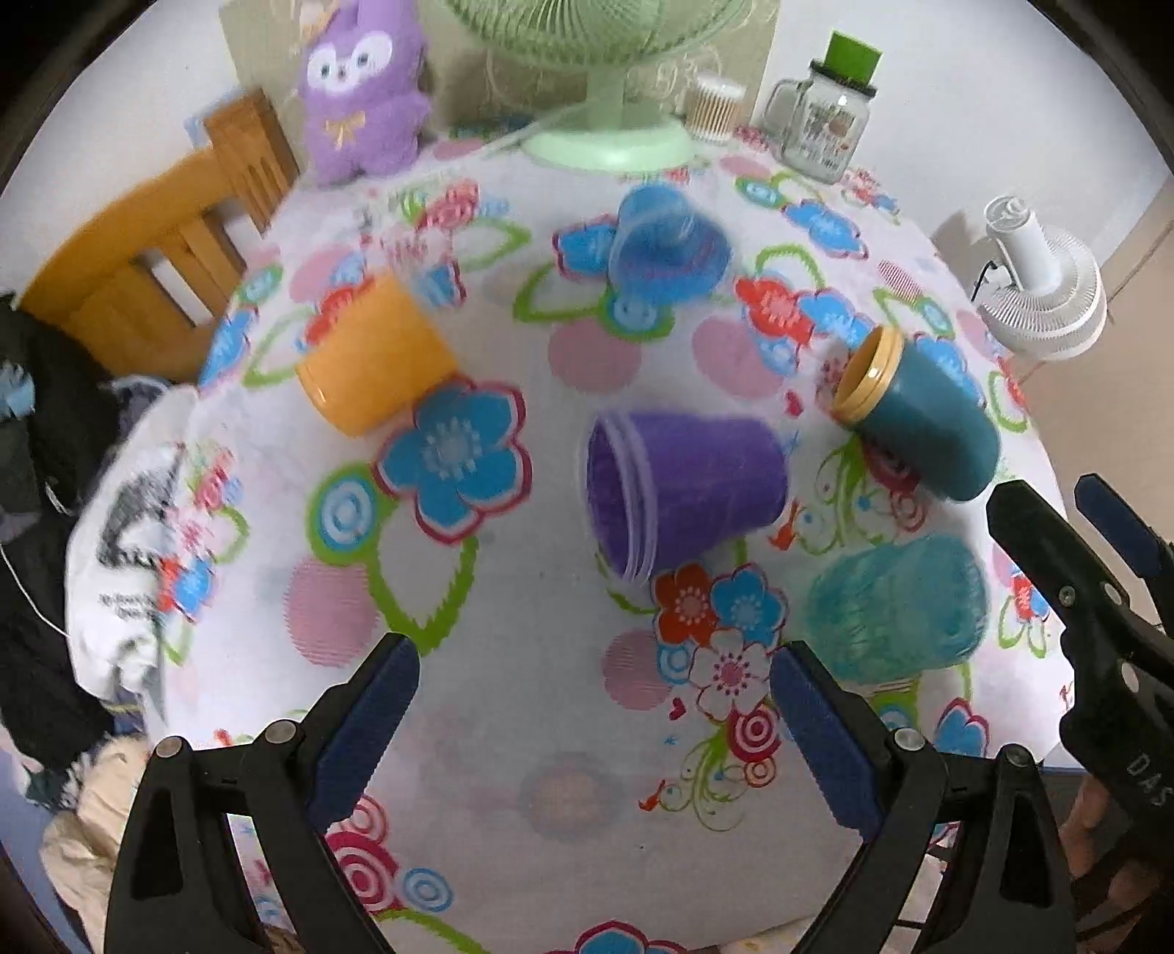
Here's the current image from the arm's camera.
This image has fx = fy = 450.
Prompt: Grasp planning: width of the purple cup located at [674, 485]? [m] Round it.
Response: 0.06

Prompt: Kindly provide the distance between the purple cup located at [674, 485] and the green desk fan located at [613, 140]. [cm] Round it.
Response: 37

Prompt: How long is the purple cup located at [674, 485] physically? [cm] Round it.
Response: 9

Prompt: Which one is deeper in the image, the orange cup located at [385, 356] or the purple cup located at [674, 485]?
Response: orange cup

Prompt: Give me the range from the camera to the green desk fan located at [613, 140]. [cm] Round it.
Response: 31

